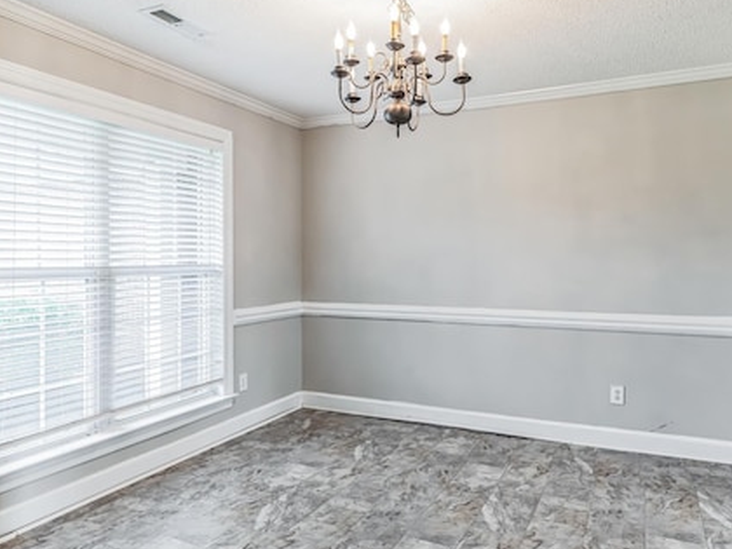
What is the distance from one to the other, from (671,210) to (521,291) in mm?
1087

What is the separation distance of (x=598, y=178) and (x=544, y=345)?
1.20 m

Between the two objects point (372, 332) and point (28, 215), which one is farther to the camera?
point (372, 332)

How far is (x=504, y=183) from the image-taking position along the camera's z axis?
4.08 meters

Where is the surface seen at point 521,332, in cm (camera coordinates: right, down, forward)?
(111, 41, 407)

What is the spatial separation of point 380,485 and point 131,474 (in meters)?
1.41

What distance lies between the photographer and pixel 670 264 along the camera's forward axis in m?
3.64

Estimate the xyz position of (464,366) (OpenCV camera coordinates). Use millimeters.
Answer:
(732, 681, 4257)

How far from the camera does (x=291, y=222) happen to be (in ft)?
15.4

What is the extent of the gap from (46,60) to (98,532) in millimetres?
2262

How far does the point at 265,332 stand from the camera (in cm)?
441

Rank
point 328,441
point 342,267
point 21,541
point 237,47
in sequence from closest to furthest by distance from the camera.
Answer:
point 21,541 < point 237,47 < point 328,441 < point 342,267

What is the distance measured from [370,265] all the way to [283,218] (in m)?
0.79

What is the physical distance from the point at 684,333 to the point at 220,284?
303 cm

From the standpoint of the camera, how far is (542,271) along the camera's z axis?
399 centimetres

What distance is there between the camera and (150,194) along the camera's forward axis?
3384 millimetres

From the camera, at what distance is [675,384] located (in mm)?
3647

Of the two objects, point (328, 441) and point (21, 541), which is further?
point (328, 441)

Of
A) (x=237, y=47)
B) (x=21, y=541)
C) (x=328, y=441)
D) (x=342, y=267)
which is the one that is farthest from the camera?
(x=342, y=267)

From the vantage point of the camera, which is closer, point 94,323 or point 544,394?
point 94,323

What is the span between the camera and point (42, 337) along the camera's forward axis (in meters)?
2.80

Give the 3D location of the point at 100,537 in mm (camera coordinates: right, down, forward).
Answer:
(-1215, 1204, 2672)

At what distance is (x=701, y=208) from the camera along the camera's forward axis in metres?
3.54
